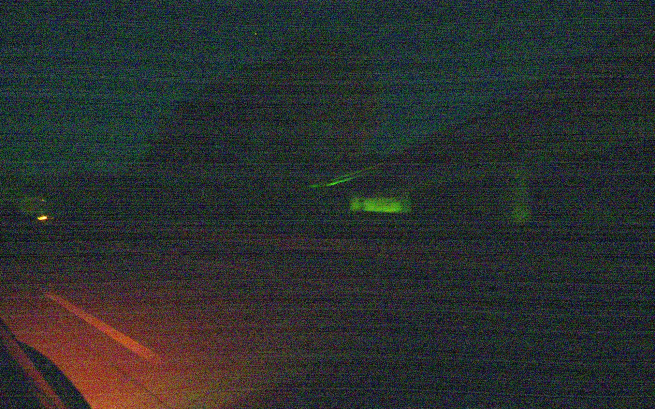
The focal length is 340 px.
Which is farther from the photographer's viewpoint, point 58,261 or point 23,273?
point 58,261

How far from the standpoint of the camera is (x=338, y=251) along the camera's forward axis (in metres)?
7.56

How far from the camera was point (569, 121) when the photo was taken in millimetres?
14592

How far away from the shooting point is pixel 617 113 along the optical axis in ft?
41.1

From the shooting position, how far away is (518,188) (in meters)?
22.3

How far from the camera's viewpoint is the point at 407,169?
95.8 ft

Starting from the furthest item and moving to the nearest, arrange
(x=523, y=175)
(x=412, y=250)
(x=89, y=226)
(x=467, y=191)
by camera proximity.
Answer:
1. (x=467, y=191)
2. (x=523, y=175)
3. (x=89, y=226)
4. (x=412, y=250)

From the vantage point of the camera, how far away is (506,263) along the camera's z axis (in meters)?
5.39

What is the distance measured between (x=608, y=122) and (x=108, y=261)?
18.6 metres

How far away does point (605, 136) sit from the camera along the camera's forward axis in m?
15.8

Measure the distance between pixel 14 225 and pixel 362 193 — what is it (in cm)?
3124

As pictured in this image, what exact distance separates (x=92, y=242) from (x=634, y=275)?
18.3 m

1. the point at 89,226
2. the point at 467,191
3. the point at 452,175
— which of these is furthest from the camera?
the point at 467,191

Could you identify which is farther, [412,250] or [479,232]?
[479,232]

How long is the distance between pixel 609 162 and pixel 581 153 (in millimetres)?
67375

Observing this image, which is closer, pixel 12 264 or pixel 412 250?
pixel 412 250

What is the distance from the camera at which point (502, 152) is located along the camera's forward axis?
759 inches

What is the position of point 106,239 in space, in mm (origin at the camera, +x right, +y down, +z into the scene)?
(-9366, 1525, 14777)

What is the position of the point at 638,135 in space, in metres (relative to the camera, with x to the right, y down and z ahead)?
(14.67, -3.08, 15.77)

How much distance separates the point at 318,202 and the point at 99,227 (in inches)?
932

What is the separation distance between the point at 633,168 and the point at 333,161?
65927 millimetres

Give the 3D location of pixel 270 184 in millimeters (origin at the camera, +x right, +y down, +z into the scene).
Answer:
(-11836, -4123, 76786)

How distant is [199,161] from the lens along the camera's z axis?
34789 mm
